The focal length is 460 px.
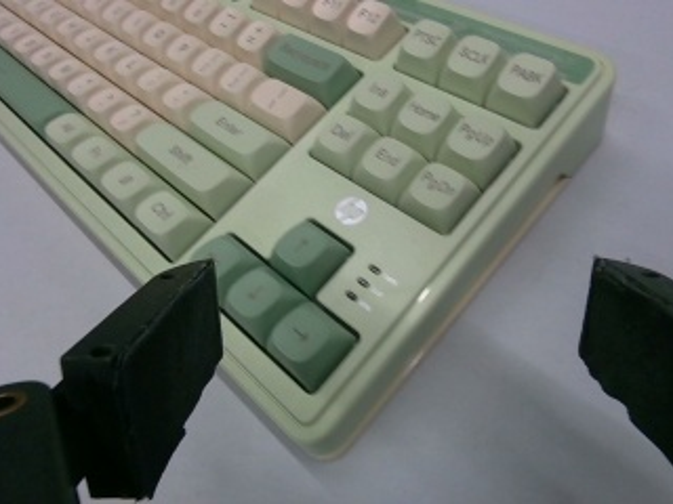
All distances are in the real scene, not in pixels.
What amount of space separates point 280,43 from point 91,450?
154 millimetres

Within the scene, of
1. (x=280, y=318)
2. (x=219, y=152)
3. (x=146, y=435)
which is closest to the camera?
(x=146, y=435)

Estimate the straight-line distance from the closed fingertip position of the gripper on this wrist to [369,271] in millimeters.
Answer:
18

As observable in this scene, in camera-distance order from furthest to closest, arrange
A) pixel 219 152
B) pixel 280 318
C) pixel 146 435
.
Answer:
pixel 219 152
pixel 280 318
pixel 146 435

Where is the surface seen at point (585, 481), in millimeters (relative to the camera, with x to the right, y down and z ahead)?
(63, 59, 112)

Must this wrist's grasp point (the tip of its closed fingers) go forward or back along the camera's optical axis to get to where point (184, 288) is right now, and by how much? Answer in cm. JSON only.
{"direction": "back", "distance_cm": 3.0}

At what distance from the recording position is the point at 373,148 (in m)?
0.142

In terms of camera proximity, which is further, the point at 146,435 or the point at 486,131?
the point at 486,131

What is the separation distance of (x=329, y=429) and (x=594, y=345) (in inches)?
2.55

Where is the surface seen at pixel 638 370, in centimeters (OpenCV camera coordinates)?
(5.2, 2.0, 7.6)

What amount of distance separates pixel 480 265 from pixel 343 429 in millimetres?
61

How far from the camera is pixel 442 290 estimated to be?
124 millimetres

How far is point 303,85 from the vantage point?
0.540ft

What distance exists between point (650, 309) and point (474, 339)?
0.068m

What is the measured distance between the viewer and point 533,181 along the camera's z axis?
133 mm

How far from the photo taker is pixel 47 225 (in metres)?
0.200

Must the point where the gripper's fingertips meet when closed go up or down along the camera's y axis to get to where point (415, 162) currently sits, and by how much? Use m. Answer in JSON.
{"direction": "up", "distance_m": 0.033}

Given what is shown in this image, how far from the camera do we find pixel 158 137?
0.169 metres

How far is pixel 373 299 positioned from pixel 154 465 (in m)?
0.069

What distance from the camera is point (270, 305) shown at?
0.409 ft

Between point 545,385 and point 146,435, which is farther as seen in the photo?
point 545,385

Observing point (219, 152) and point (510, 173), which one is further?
point (219, 152)

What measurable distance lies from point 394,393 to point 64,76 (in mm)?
192

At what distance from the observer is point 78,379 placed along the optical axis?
64 mm

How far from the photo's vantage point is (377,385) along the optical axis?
12.1 centimetres

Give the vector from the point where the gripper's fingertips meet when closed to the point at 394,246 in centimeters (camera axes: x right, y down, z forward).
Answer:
(0.2, -0.8, 1.9)

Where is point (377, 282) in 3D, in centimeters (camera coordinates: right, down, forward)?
(1.2, 0.8, 12.7)
